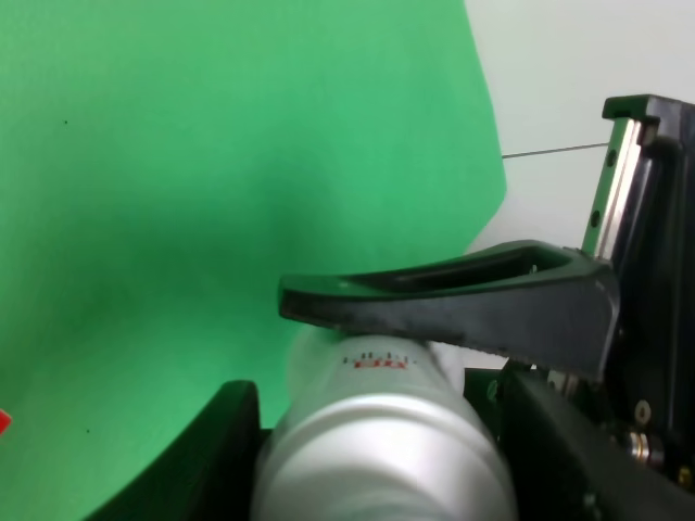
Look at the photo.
**Question:** Is it the surface at (73,333) or the surface at (333,147) that's farther from the camera? Answer in a sentence.
**Answer:** Seen from the camera, of the surface at (73,333) and the surface at (333,147) the further one is the surface at (333,147).

**Question:** Report the depth value at the surface at (376,240). Answer in a sentence.
**Answer:** The camera sees the surface at (376,240) at a depth of 54.4 cm.

**Question:** Report the point-to-point distance between the surface at (376,240) and the surface at (159,307). Answer in a sentence.
**Answer:** The real-world distance between the surface at (376,240) and the surface at (159,307) is approximately 21.5 cm.

**Question:** How far does the camera sit from the surface at (159,307)? Answer in a sentence.
**Answer:** From the lens, the surface at (159,307) is about 37.9 cm away.

**Question:** Work out how far the surface at (383,162) is from the camera's viewpoint. Answer in a sentence.
**Answer:** Measured from the camera, the surface at (383,162) is 55.3 cm away.

**Question:** What is the Euclidean distance between the surface at (383,162) and the surface at (103,92)? Answer in a sentence.
**Answer:** The 3D distance between the surface at (383,162) and the surface at (103,92) comes to 25.4 cm.

